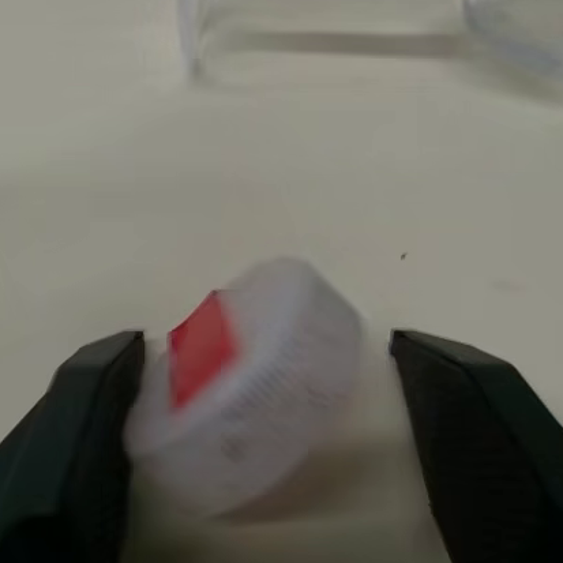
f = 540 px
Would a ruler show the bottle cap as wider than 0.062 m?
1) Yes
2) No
2)
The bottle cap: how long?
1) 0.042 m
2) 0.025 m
1)
